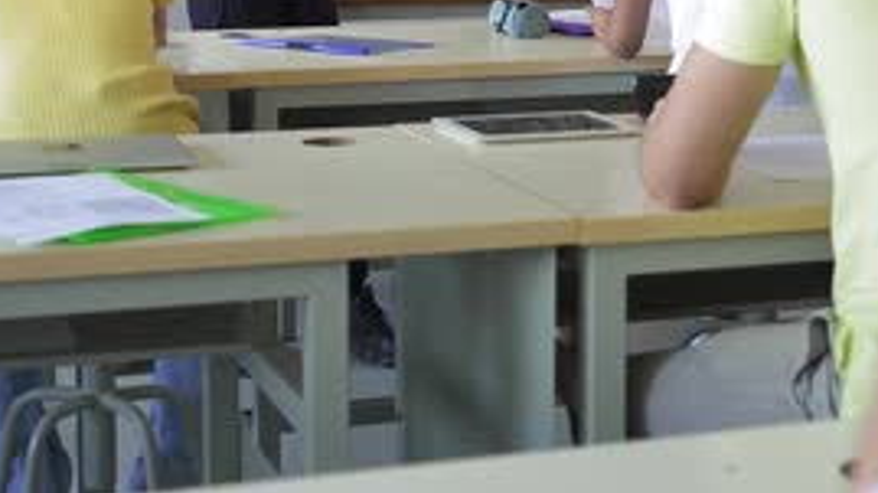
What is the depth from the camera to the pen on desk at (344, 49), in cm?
396.7
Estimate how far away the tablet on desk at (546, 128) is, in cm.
286.1
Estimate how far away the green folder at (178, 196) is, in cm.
230.6
